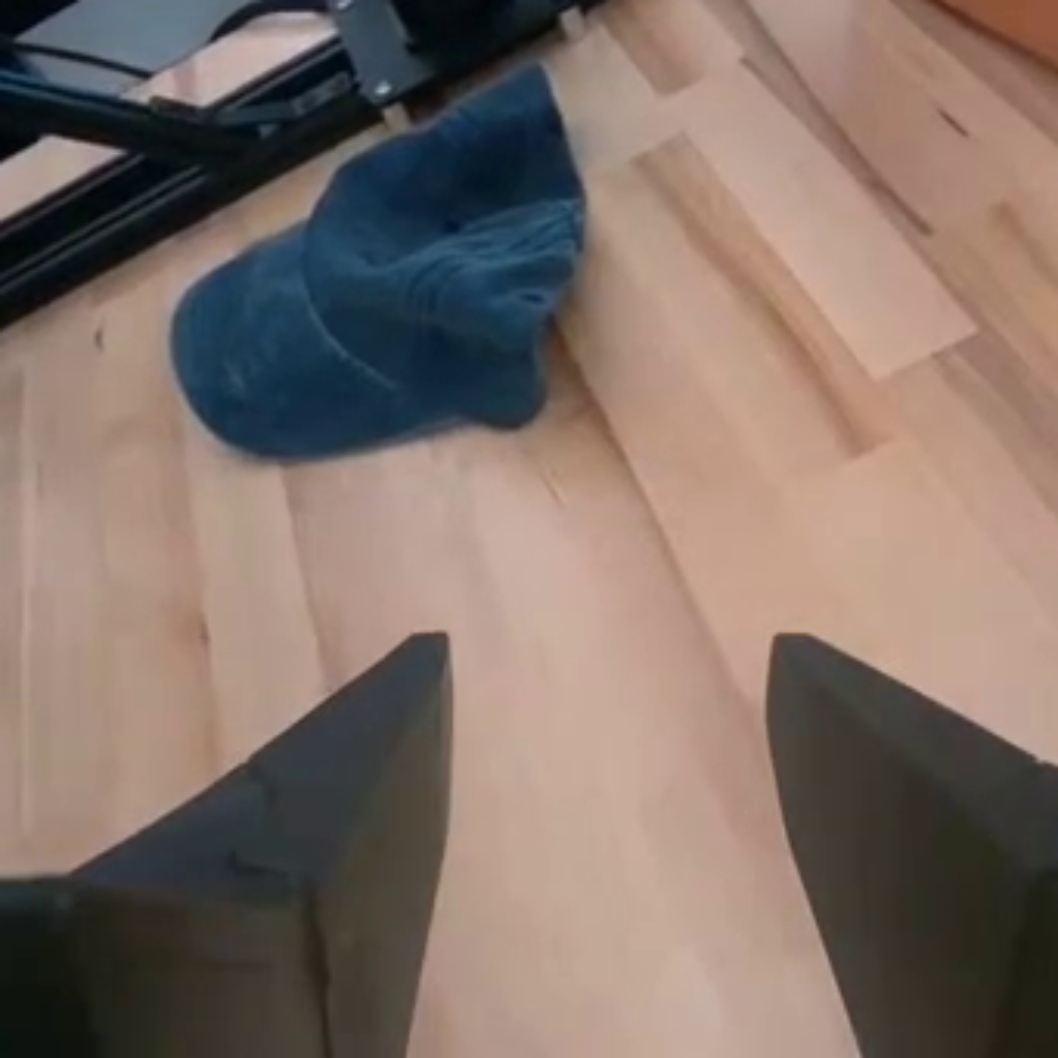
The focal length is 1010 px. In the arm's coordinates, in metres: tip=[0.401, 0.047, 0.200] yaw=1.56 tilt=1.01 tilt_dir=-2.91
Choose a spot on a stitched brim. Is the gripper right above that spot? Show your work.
Stitched brim: pixel (280, 392)
Where the gripper would land: (845, 989)
Offset right in the picture ≈ -0.189 m
Offset up in the picture ≈ 0.237 m
Picture right, in the arm's axes = (cos(yaw), sin(yaw)) = (cos(1.56), sin(1.56)) = (0.011, 1.000)
Picture up, in the arm's axes = (-sin(yaw), cos(yaw)) = (-1.000, 0.011)
Move = offset right × picture right + offset up × picture up = -0.189 × (0.011, 1.000) + 0.237 × (-1.000, 0.011) = (-0.239, -0.186) m
Target = tip + move = (0.401, 0.047) + (-0.239, -0.186) = (0.162, -0.139) m
Distance to move = √((-0.239)² + (-0.186)²) = 0.303 m
Lined up (within 0.02 m)? 0.303 ≥ 0.02, so no
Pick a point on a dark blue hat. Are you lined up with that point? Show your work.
Dark blue hat: pixel (358, 333)
Where the gripper would land: (845, 989)
Offset right in the picture ≈ -0.145 m
Offset up in the picture ≈ 0.244 m
Picture right, in the arm's axes = (cos(yaw), sin(yaw)) = (cos(1.56), sin(1.56)) = (0.011, 1.000)
Picture up, in the arm's axes = (-sin(yaw), cos(yaw)) = (-1.000, 0.011)
Move = offset right × picture right + offset up × picture up = -0.145 × (0.011, 1.000) + 0.244 × (-1.000, 0.011) = (-0.246, -0.142) m
Target = tip + move = (0.401, 0.047) + (-0.246, -0.142) = (0.155, -0.095) m
Distance to move = √((-0.246)² + (-0.142)²) = 0.284 m
Lined up (within 0.02 m)? 0.284 ≥ 0.02, so no
